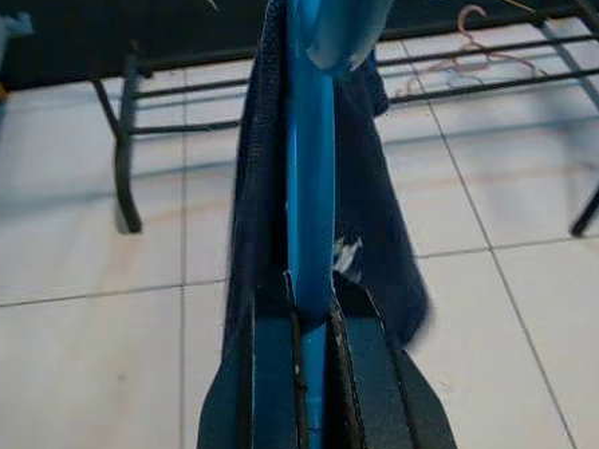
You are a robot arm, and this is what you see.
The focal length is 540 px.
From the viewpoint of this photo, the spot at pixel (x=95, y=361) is 84.9 centimetres away.
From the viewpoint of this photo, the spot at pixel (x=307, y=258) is 8.4 centimetres away.
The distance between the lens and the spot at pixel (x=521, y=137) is 106.6 centimetres.
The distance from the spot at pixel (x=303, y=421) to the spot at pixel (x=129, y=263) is 91.6 centimetres.
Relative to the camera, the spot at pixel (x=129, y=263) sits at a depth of 93.3 centimetres.
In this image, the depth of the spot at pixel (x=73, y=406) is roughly 81.1 centimetres.
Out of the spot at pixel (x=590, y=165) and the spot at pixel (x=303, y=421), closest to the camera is the spot at pixel (x=303, y=421).
